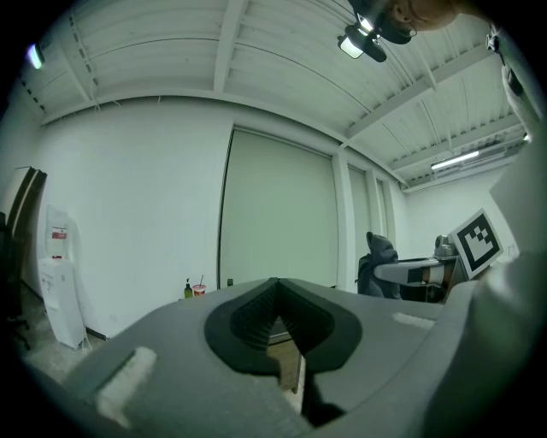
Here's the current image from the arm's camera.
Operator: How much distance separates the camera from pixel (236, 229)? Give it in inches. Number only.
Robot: 45.3
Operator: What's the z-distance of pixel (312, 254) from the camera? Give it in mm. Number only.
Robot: 1426
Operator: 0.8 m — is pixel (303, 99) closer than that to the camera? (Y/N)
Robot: N
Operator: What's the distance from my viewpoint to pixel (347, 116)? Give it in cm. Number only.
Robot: 135.9
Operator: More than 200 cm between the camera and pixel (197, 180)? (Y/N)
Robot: N
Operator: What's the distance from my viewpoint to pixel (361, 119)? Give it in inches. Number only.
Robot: 53.1
